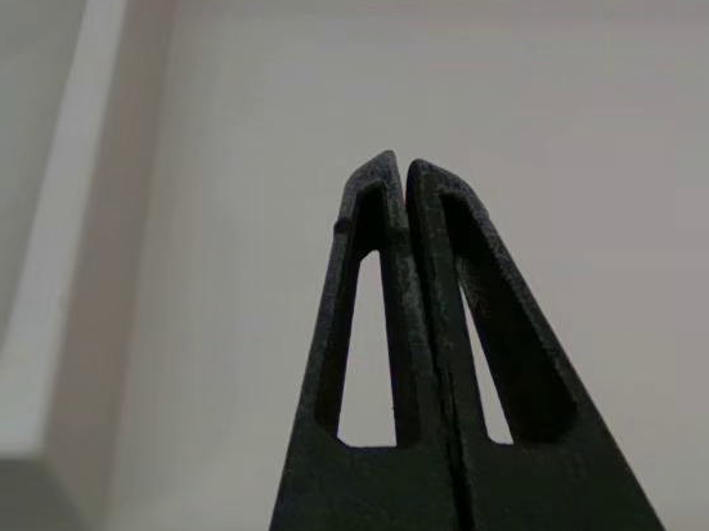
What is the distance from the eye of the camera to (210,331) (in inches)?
11.12

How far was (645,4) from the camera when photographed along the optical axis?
383 mm

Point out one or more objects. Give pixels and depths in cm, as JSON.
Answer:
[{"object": "counter", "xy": [680, 142], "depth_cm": 33.6}]

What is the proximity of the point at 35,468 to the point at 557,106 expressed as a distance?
0.247m

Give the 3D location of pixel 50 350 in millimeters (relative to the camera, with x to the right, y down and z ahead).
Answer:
(-82, 23, 221)

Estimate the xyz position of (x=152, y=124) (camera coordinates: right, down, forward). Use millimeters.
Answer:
(-81, -57, 326)

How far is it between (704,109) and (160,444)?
25.8 centimetres

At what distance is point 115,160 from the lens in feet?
0.913

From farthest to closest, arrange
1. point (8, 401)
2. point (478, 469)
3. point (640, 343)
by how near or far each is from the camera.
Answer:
1. point (640, 343)
2. point (8, 401)
3. point (478, 469)

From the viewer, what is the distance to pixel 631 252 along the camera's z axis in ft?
1.000

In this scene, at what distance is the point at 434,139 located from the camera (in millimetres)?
333

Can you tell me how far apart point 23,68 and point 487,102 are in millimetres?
212

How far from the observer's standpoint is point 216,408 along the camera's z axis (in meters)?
0.267

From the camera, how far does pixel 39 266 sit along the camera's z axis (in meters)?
0.237

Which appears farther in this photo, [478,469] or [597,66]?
[597,66]

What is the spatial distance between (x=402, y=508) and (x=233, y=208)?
246mm

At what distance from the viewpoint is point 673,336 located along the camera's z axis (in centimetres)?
28.6
